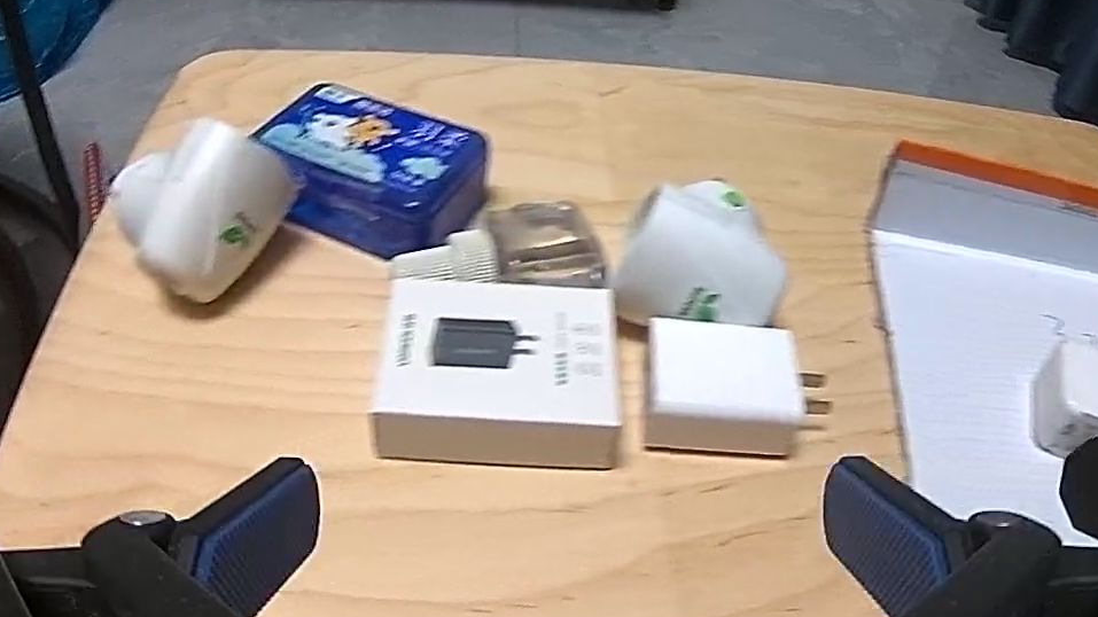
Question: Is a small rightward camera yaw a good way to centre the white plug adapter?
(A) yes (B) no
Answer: (A)

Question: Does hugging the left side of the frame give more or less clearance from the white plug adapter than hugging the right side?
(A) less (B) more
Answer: (B)

